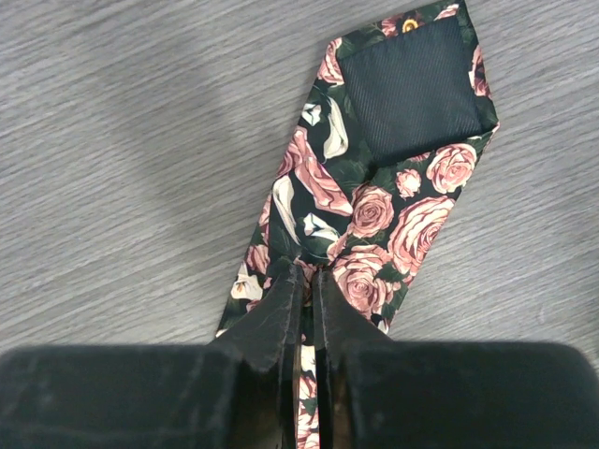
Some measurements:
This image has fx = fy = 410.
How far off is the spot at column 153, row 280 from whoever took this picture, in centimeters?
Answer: 18.4 centimeters
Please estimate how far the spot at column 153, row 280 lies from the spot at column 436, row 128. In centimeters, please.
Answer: 14.0 centimeters
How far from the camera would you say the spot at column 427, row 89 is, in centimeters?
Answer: 16.4 centimeters
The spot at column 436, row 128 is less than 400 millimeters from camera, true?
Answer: Yes
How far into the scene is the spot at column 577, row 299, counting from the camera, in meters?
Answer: 0.194 meters
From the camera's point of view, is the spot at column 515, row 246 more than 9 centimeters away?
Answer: Yes
